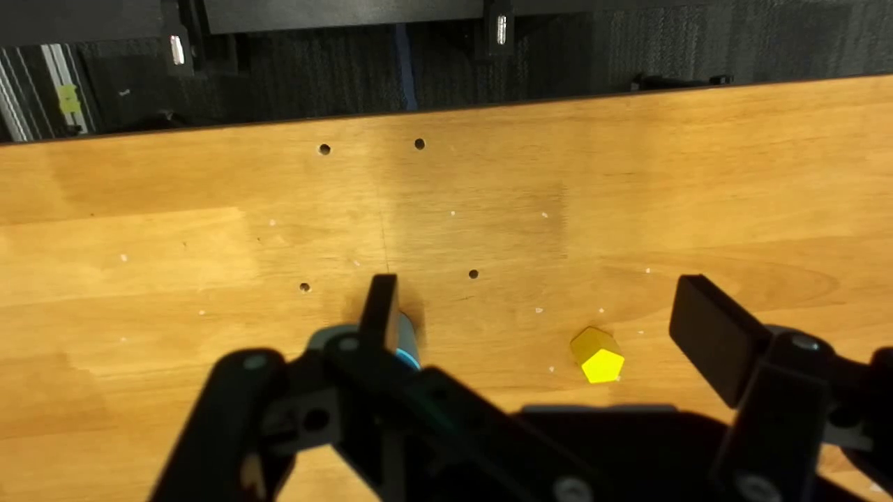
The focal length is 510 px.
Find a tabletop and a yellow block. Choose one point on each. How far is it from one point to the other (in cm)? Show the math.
Tabletop: pixel (209, 265), depth ≈ 48.1 cm
Yellow block: pixel (598, 358), depth ≈ 50.1 cm
Difference in the image plane ≈ 38.2 cm
Depth difference = 50.1 − 48.1 = 2.0 cm
Straight-line distance = √(difference in the image plane² + depth difference²) = √(38.2² + 2.0²) = 38.3 cm
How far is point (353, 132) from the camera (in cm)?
44.3
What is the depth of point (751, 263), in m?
0.498
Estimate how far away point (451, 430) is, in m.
0.081
